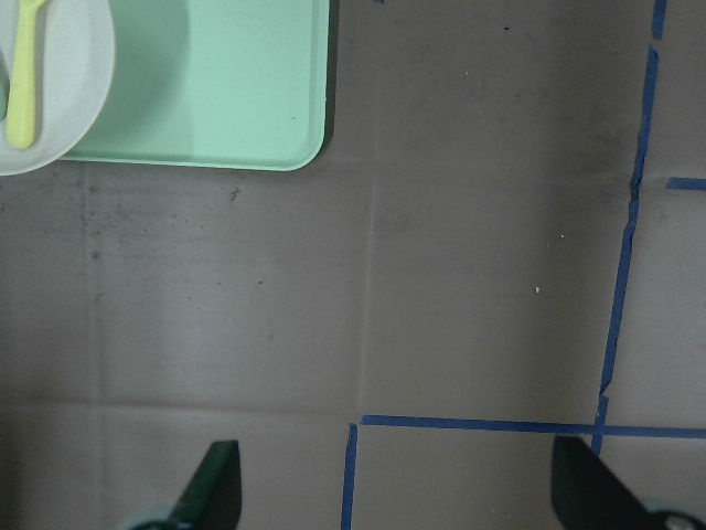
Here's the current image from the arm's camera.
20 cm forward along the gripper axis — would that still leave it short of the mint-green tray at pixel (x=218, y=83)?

yep

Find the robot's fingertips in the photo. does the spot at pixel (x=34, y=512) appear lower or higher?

lower

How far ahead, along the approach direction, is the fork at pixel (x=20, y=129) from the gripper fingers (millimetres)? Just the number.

275

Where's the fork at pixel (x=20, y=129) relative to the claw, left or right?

left

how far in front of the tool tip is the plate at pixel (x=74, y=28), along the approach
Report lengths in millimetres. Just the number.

284

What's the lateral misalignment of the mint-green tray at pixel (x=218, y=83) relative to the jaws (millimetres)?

left: 129

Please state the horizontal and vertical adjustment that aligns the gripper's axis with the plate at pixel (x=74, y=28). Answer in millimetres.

left: 247, then up: 227

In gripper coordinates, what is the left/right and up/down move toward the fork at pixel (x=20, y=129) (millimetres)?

left: 292, then up: 143

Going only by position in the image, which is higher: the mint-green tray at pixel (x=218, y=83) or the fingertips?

the mint-green tray at pixel (x=218, y=83)

